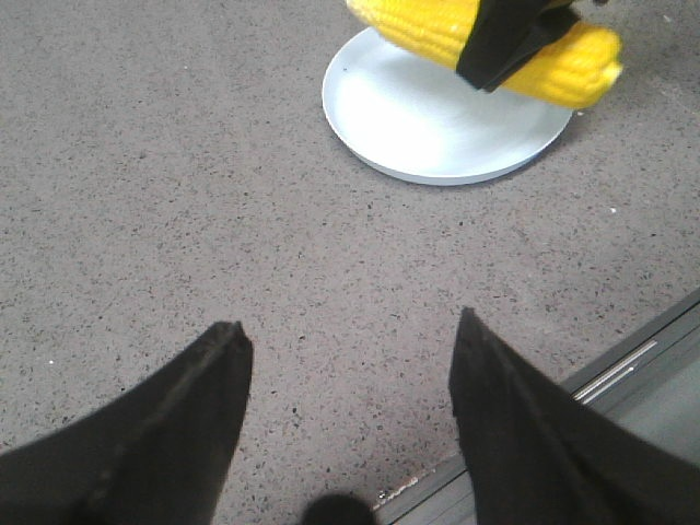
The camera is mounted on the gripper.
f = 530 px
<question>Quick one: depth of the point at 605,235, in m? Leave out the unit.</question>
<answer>0.334</answer>
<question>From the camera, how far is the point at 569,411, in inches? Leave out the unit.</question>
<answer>3.3</answer>
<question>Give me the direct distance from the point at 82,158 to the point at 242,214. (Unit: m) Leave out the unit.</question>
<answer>0.146</answer>
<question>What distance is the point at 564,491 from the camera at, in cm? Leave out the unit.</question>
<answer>7.4</answer>
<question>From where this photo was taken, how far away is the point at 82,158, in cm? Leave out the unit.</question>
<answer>41.5</answer>
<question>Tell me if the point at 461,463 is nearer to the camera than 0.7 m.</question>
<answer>yes</answer>
